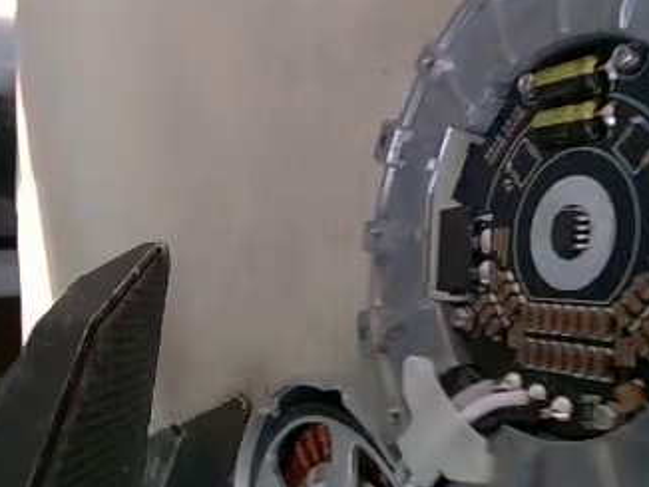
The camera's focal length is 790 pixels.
Tell which is farther away: the lid at (640,235) or pixel (317,14).
a: the lid at (640,235)
b: pixel (317,14)
b
Pixel (546,396) vs pixel (476,374): is the first one nearer the camera?
a: Yes
b: No
a
Please tell me the depth of pixel (120,275) as seen from the camera.
a: 5.4cm
b: 9.6cm
b
Estimate the distance from the camera to pixel (520,422).
a: 3.0cm
b: 1.7cm
c: 5.5cm
d: 9.9cm
d
Work out how far the lid at (640,235) is from pixel (52,480).
a: 6.5cm
b: 4.2cm
c: 2.7cm
a
